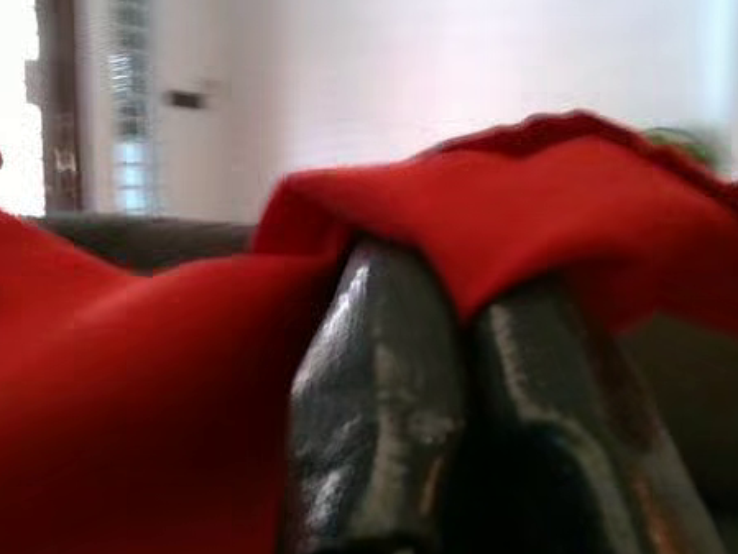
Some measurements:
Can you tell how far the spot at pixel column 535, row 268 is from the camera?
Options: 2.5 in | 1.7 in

2.5 in

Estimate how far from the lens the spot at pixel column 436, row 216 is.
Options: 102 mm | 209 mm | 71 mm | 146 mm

71 mm

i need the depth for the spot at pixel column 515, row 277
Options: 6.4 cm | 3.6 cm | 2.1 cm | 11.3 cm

6.4 cm

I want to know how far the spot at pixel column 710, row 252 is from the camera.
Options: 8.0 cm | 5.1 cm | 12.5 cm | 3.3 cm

8.0 cm

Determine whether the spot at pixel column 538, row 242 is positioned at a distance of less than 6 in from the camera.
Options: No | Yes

Yes

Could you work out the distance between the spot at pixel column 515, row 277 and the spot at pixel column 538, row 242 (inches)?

0.2 in

